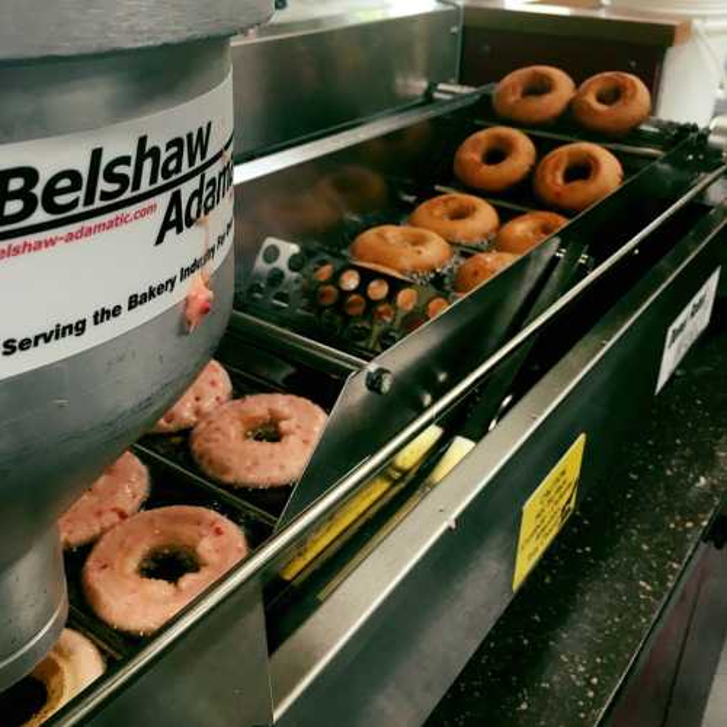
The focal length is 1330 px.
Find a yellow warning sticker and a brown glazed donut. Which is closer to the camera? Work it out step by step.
Yellow warning sticker: at (548, 511), depth ≈ 81.1 cm
Brown glazed donut: at (402, 249), depth ≈ 106.2 cm
Depths: 81.1 < 106.2
Answer: yellow warning sticker
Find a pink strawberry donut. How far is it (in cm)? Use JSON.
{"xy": [159, 564], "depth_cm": 75.7}
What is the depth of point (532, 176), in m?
1.196
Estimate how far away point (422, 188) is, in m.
1.202
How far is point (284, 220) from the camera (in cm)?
99.4
